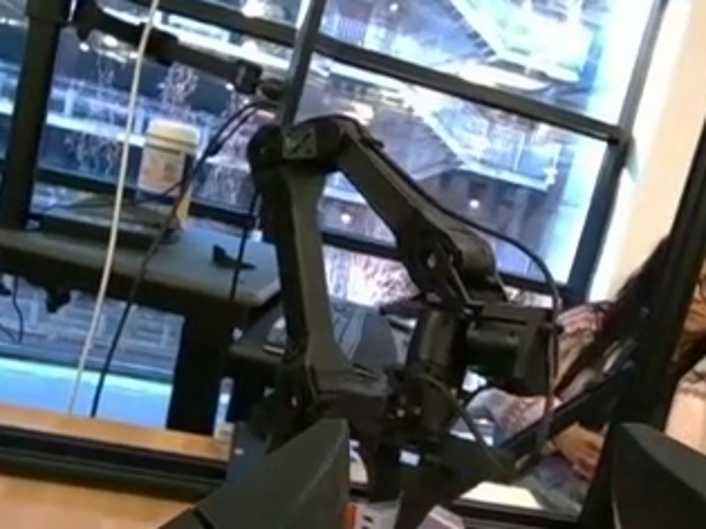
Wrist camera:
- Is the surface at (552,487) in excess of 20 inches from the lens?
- yes
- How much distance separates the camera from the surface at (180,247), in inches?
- 54.6 inches
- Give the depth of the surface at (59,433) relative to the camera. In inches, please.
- 32.2 inches
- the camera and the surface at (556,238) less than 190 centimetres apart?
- no
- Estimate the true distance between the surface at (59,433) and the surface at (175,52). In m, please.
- 0.721 metres
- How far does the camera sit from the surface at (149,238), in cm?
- 129.8 centimetres
